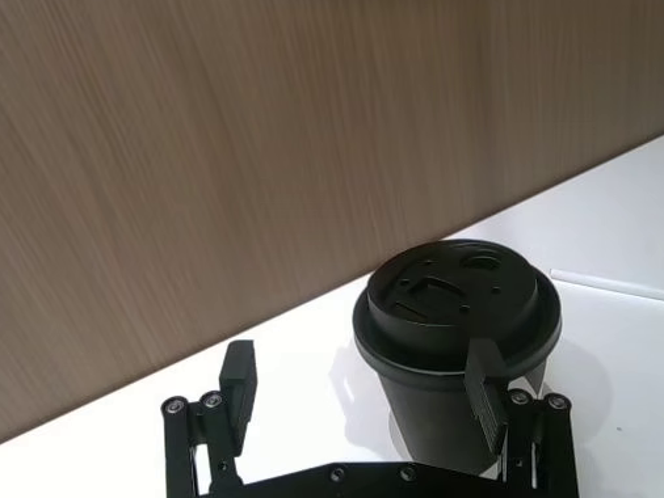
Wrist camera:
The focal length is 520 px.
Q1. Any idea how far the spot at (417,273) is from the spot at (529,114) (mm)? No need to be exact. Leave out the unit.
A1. 299

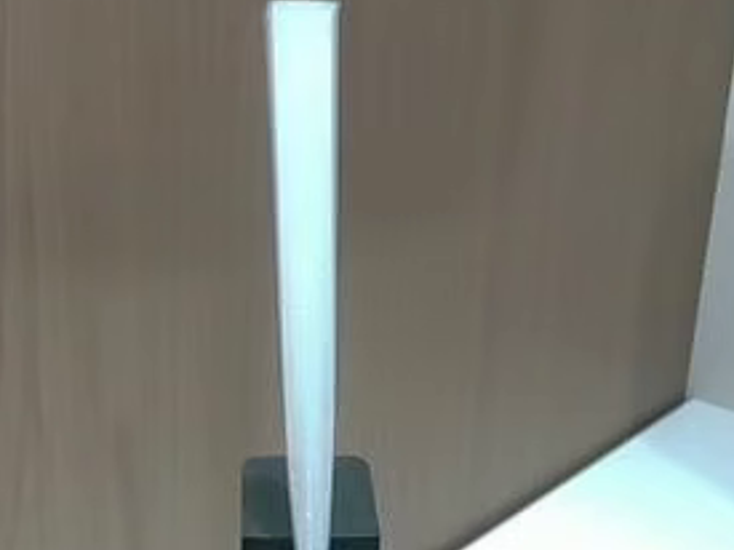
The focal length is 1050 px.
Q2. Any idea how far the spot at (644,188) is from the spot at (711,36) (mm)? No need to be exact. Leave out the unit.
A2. 112

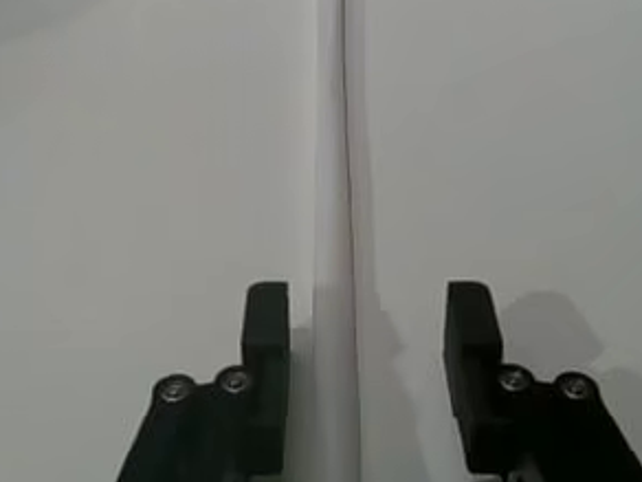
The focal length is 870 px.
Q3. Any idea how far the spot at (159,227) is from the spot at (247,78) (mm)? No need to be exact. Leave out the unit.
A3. 55

